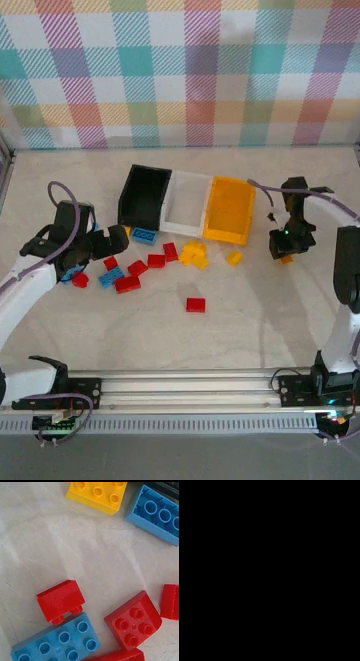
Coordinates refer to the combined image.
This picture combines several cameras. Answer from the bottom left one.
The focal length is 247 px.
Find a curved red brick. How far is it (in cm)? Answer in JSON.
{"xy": [133, 619], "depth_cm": 21.2}
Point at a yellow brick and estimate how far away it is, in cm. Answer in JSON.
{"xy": [97, 486], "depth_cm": 21.3}
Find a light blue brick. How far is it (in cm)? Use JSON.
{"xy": [56, 649], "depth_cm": 18.8}
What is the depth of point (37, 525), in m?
0.215
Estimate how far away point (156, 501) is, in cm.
23.5
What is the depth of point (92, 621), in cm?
21.9
